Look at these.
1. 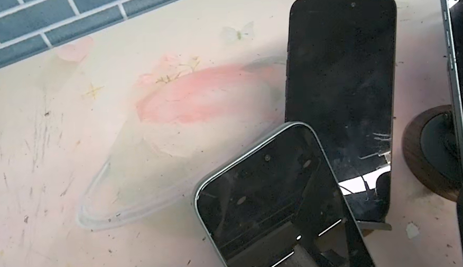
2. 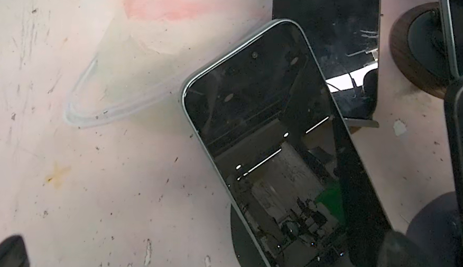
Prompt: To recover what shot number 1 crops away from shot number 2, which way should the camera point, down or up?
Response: down

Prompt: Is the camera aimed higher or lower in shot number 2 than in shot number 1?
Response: lower

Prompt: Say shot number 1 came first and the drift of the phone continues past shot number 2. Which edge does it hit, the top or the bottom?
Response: the top

